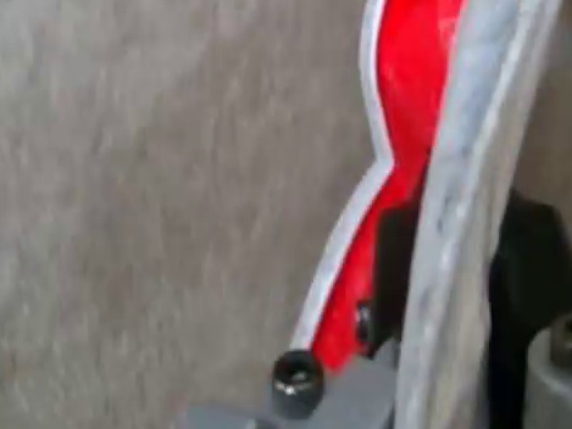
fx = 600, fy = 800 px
**Question:** Camera-to-point at (310,229) range? Use centimeters. Answer in a sentence.
**Answer:** The camera depth at the point at (310,229) is 15.9 centimeters.

**Question:** Which of the point at (492,89) and the point at (225,343) is the camera farther from? Answer in a sentence.
**Answer:** Of the point at (492,89) and the point at (225,343), the more distant from the viewpoint is the point at (225,343).

**Question:** What is the distance between the point at (492,89) and the point at (129,410), measured point to point? Use centimeters. Answer in a sentence.
**Answer:** In the real scene, the point at (492,89) and the point at (129,410) are separated by 12.0 centimeters, point to point.

**Question:** Could you estimate how far the point at (129,410) is from the camera? Use centimeters. Answer in a sentence.
**Answer:** Measured from the camera, the point at (129,410) is 16.4 centimeters away.

**Question:** From the camera, how far is the point at (307,62)? Use centimeters. Answer in a sentence.
**Answer:** The depth of the point at (307,62) is 17.4 centimeters.

**Question:** is the point at (201,159) closer than 8 centimeters to the camera
**Answer:** Nope.

**Question:** What's the depth of the point at (10,294) in this frame? Use centimeters. Answer in a sentence.
**Answer:** The point at (10,294) has a depth from the camera of 18.9 centimeters.

